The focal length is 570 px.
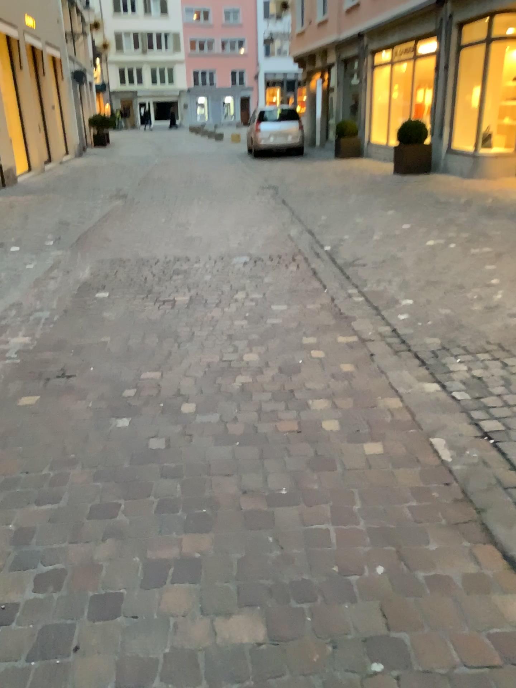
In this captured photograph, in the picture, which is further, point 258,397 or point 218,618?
point 258,397

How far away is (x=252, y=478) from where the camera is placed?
2.16m

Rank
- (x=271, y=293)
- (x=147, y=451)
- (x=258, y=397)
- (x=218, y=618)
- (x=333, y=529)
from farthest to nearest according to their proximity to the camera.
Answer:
(x=271, y=293) → (x=258, y=397) → (x=147, y=451) → (x=333, y=529) → (x=218, y=618)

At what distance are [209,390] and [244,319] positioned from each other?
3.65 feet

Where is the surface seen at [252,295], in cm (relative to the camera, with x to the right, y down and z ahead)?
(-3, -32, 446)

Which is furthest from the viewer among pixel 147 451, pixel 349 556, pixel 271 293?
pixel 271 293

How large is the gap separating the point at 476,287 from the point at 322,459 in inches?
107

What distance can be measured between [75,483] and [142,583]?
63 cm

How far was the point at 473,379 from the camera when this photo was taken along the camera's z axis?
2.92 metres

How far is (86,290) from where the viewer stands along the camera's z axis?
475 cm

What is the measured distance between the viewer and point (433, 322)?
3.76m

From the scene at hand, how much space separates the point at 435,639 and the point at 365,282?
3.55 meters

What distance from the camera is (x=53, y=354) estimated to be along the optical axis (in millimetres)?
3449

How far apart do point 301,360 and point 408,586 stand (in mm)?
1712

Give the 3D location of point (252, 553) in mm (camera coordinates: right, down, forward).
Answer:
(-13, 678, 1767)

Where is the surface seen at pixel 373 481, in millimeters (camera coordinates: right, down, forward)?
(440, 545, 2133)

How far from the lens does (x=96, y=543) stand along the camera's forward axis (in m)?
1.84

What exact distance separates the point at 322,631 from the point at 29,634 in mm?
782

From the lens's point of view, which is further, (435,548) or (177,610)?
(435,548)

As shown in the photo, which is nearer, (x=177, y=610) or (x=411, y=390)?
(x=177, y=610)

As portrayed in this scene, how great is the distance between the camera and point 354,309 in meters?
4.10

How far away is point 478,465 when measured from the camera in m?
2.21

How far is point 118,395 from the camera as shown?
112 inches
